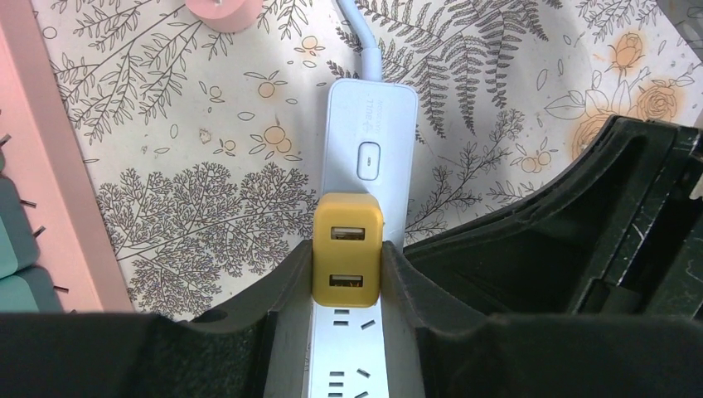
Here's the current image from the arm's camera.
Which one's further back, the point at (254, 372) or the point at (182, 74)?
The point at (182, 74).
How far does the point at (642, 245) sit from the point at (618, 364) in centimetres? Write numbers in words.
Ten centimetres.
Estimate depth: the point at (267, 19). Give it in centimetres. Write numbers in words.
Eighteen centimetres.
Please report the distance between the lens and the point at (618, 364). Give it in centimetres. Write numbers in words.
Three centimetres.
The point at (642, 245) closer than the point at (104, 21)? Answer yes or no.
Yes.
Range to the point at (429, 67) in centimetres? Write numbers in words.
Twenty centimetres.
